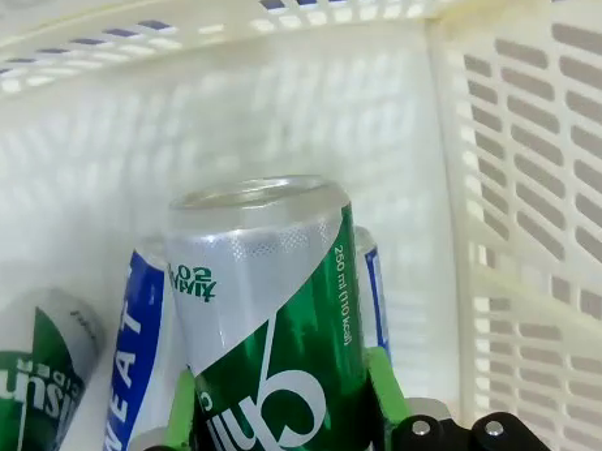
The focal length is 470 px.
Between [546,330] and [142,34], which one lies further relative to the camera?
[546,330]

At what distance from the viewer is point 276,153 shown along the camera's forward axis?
21.6cm

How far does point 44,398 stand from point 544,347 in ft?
0.650

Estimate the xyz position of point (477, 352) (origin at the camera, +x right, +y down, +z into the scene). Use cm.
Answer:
(9.5, 6.6, 23.3)

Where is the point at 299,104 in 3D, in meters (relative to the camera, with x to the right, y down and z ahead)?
(-0.001, -0.057, 0.216)

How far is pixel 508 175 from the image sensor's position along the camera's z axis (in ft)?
0.617

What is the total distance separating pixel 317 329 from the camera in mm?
110

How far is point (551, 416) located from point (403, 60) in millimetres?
180

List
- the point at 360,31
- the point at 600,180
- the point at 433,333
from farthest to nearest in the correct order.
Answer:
the point at 433,333 > the point at 360,31 > the point at 600,180

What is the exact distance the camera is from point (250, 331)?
107 mm

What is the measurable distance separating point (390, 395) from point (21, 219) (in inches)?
7.05

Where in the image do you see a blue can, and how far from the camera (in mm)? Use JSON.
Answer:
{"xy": [141, 351], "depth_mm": 172}

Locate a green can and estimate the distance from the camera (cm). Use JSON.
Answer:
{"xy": [275, 336], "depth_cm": 10.7}

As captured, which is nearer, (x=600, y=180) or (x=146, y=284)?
(x=600, y=180)

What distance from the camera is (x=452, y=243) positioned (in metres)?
0.241

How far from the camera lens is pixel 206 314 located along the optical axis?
110mm

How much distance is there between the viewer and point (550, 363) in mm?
171

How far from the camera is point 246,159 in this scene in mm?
212

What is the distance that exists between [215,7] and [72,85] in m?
0.087
